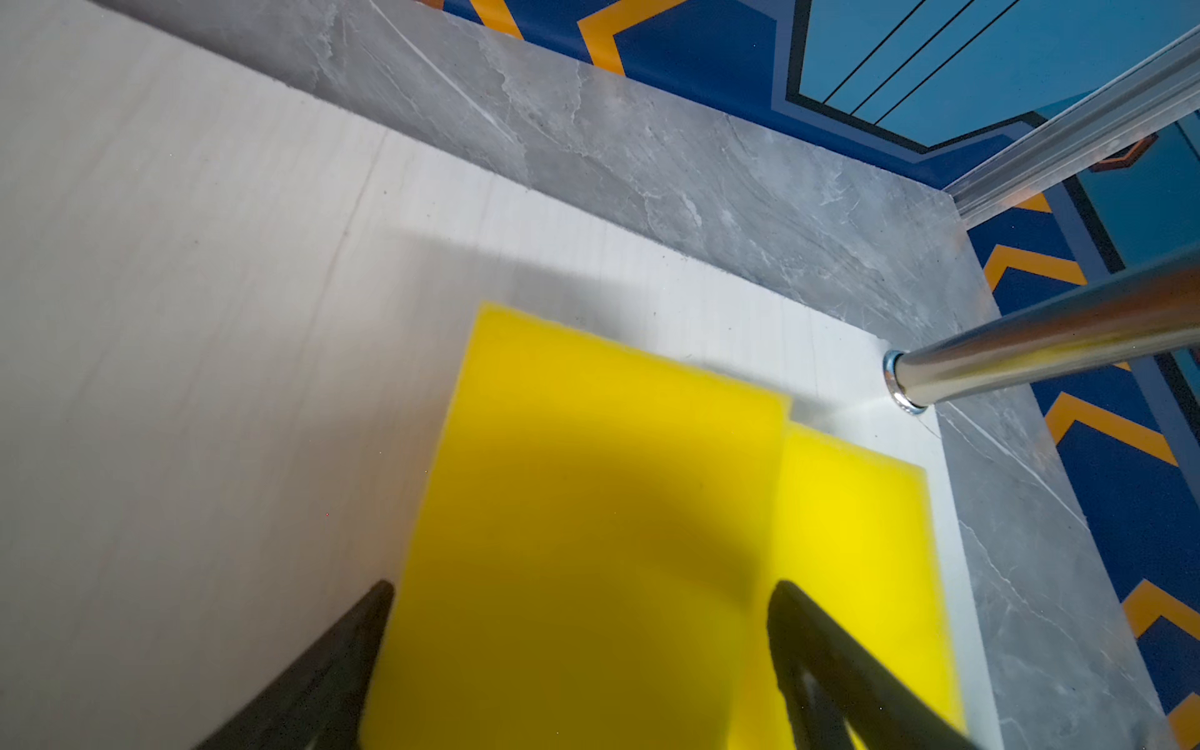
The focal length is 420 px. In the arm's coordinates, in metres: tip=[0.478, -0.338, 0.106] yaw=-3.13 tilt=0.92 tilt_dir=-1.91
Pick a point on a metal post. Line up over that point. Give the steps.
Metal post: pixel (1047, 329)
Going straight down, the gripper lands at: (548, 601)
Gap right in the image ≈ 0.175 m
Gap up in the image ≈ 0.082 m
Image right, in the arm's axes = (cos(yaw), sin(yaw)) = (cos(-3.13), sin(-3.13)) = (-1.000, -0.012)
Image up, in the arm's axes = (-sin(yaw), cos(yaw)) = (0.012, -1.000)
Move = gap right · image right + gap up · image up = 0.175 · (-1.000, -0.012) + 0.082 · (0.012, -1.000) = (-0.174, -0.084) m
Goal = tip + move = (0.478, -0.338) + (-0.174, -0.084) = (0.304, -0.422) m
Length of the move = √((-0.174)² + (-0.084)²) = 0.193 m
Lined up before moving (within 0.02 m)? 0.193 ≥ 0.02, so no
